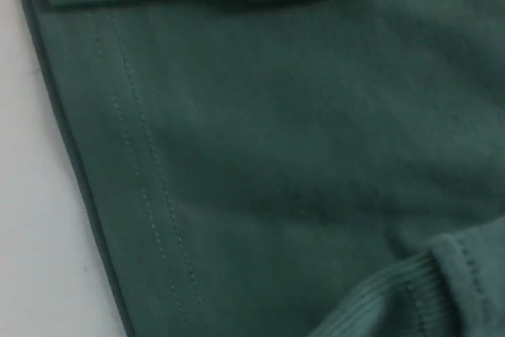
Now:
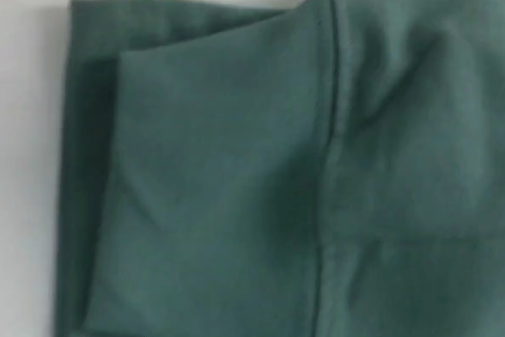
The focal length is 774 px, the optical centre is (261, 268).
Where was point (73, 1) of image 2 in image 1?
out of view
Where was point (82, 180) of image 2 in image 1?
out of view
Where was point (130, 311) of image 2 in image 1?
out of view
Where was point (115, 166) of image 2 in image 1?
out of view
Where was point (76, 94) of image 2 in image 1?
out of view
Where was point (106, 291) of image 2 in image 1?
out of view
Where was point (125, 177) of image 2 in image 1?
out of view
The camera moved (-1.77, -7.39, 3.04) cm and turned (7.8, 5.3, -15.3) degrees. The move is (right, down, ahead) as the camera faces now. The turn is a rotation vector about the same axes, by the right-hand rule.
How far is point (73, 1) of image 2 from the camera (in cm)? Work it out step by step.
Match in image 1: out of view, so can't triangulate
Depth: about 20.5 cm
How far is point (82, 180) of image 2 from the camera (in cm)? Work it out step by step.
Match in image 1: out of view, so can't triangulate
Depth: about 19.9 cm
